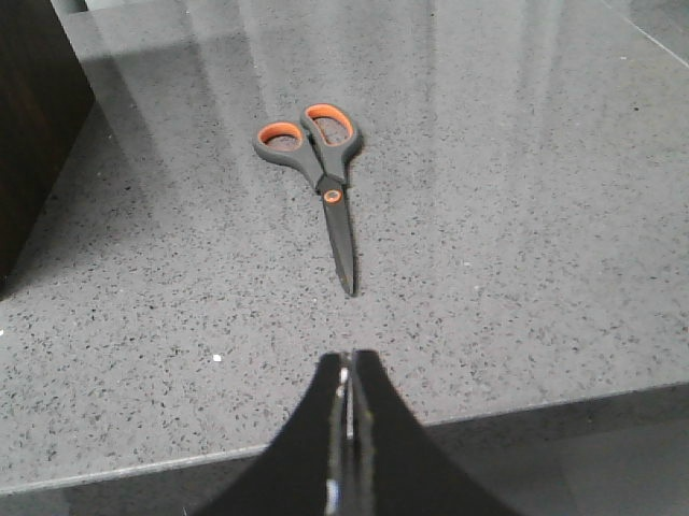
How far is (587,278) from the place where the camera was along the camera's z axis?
28.3cm

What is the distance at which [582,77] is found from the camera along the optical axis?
0.431 metres

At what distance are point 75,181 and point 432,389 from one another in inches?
12.21

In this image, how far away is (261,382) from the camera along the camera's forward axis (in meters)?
0.259

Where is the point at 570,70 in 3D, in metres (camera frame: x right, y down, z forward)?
(0.185, -0.147, 0.443)

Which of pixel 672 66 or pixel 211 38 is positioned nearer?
pixel 672 66

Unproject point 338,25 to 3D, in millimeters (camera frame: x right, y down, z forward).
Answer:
(-11, -236, 563)

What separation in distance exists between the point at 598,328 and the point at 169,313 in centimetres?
22.6

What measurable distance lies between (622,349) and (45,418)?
0.278 m

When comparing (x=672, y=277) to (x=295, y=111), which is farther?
(x=295, y=111)

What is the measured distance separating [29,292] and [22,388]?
0.071 metres

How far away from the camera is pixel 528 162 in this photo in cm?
35.9

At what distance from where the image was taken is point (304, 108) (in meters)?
0.446

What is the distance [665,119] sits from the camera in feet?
1.242

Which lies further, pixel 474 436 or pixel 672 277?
pixel 672 277

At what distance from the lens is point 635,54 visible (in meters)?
0.450

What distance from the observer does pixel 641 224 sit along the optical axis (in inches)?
12.10
